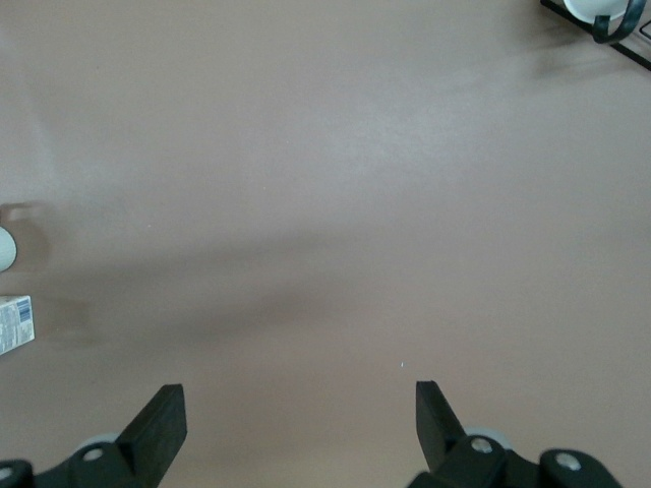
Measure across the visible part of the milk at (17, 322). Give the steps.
Actual span: about 7.5 cm
Opposite edges: (17, 296), (17, 347)
Span in the image = 347 - 296 = 51 px
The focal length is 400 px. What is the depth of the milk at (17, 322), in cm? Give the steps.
Depth = focal length * actual span / span in the image = 400 * 7.5 / 51 = 58.8 cm
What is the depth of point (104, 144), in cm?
56.7
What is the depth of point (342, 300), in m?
0.599
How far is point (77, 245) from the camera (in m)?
0.593
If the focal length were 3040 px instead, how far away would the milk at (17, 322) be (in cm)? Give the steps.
Depth = focal length * actual span / span in the image = 3040 * 7.5 / 51 = 447.1 cm
